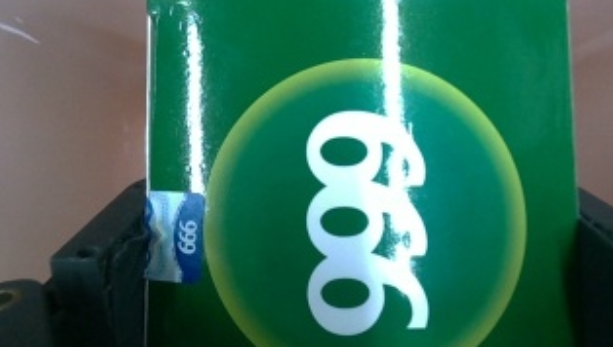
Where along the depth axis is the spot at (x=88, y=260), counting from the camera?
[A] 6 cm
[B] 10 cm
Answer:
A
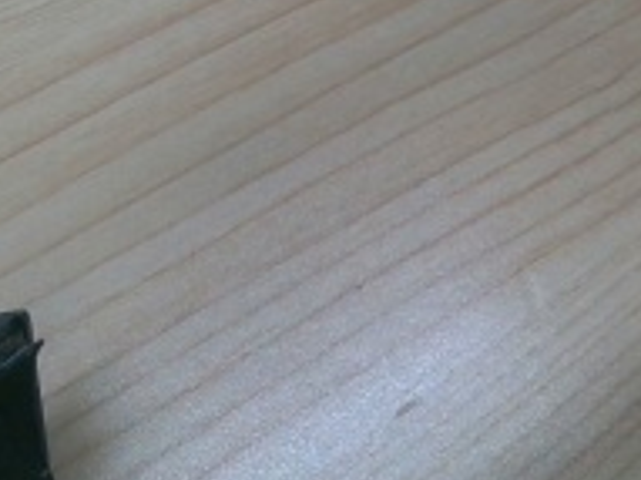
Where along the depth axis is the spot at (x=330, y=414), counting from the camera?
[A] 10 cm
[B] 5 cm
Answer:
A
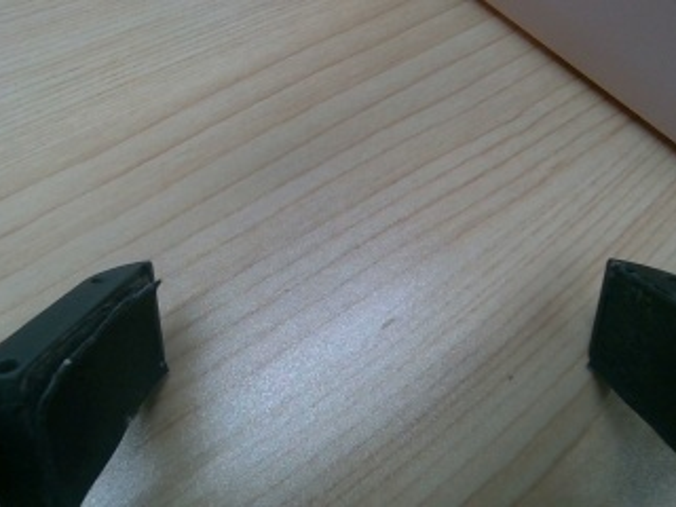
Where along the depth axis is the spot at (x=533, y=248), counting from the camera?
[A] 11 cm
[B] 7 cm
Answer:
A
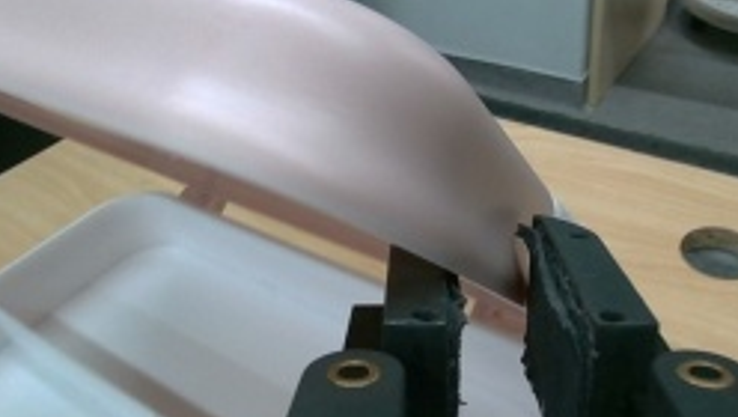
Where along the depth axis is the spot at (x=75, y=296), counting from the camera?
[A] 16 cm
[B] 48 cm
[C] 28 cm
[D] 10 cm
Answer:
C
